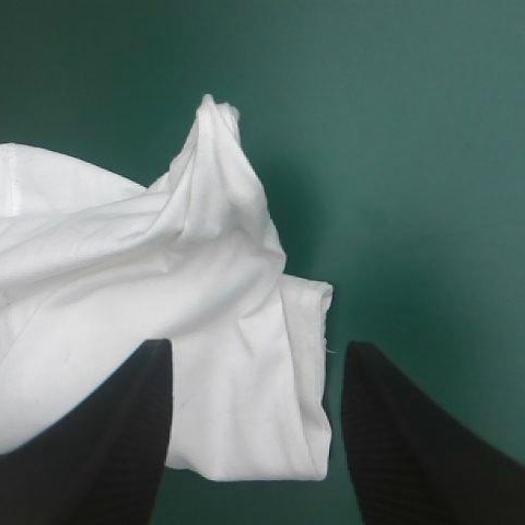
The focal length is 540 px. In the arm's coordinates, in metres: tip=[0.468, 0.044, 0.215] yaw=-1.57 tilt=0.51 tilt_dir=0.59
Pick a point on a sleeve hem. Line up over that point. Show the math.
Sleeve hem: pixel (318, 329)
Going straight down, the gripper lands at: (337, 323)
Error right in the picture ≈ -0.008 m
Error up in the picture ≈ -0.002 m
Picture right, in the arm's axes = (cos(yaw), sin(yaw)) = (cos(-1.57), sin(-1.57)) = (0.001, -1.000)
Picture up, in the arm's axes = (-sin(yaw), cos(yaw)) = (1.000, 0.001)
Move = error right × picture right + error up × picture up = -0.008 × (0.001, -1.000) + (-0.002) × (1.000, 0.001) = (-0.002, 0.008) m
Goal = tip + move = (0.468, 0.044) + (-0.002, 0.008) = (0.466, 0.052) m
Length of the move = √((-0.002)² + 0.008²) = 0.008 m
Lined up already (within 0.02 m)? 0.008 < 0.02, so yes
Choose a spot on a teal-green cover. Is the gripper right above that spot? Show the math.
Teal-green cover: pixel (450, 164)
Going straight down, the gripper lands at: (337, 323)
Error right in the picture ≈ 0.047 m
Error up in the picture ≈ 0.072 m
Picture right, in the arm's axes = (cos(yaw), sin(yaw)) = (cos(-1.57), sin(-1.57)) = (0.001, -1.000)
Picture up, in the arm's axes = (-sin(yaw), cos(yaw)) = (1.000, 0.001)
Move = error right × picture right + error up × picture up = 0.047 × (0.001, -1.000) + 0.072 × (1.000, 0.001) = (0.072, -0.047) m
Goal = tip + move = (0.468, 0.044) + (0.072, -0.047) = (0.540, -0.003) m
Length of the move = √(0.072² + (-0.047)²) = 0.086 m
Lined up (within 0.02 m)? 0.086 ≥ 0.02, so no
